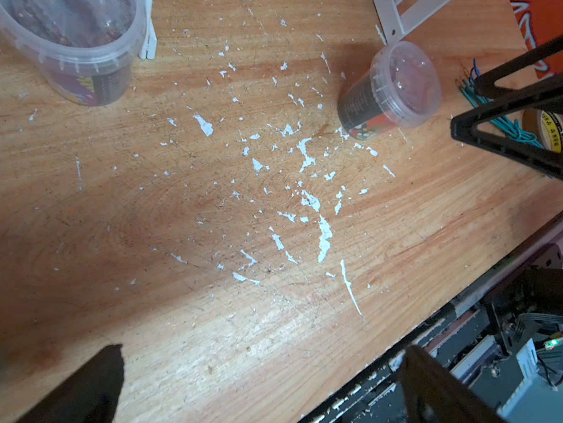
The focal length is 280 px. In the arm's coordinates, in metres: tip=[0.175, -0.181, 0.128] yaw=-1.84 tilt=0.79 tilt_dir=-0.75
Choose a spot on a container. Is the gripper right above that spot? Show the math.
Container: at (394, 96)
Going straight down, the gripper lands at: (189, 309)
Error right in the picture ≈ 0.144 m
Error up in the picture ≈ 0.153 m
Picture right, in the arm's axes = (cos(yaw), sin(yaw)) = (cos(-1.84), sin(-1.84)) = (-0.266, -0.964)
Picture up, in the arm's axes = (-sin(yaw), cos(yaw)) = (0.964, -0.266)
Move = error right × picture right + error up × picture up = 0.144 × (-0.266, -0.964) + 0.153 × (0.964, -0.266) = (0.109, -0.180) m
New position = tip + move = (0.175, -0.181) + (0.109, -0.180) = (0.284, -0.361) m
Distance to move = √(0.109² + (-0.180)²) = 0.210 m
Lined up (within 0.02 m)? 0.210 ≥ 0.02, so no
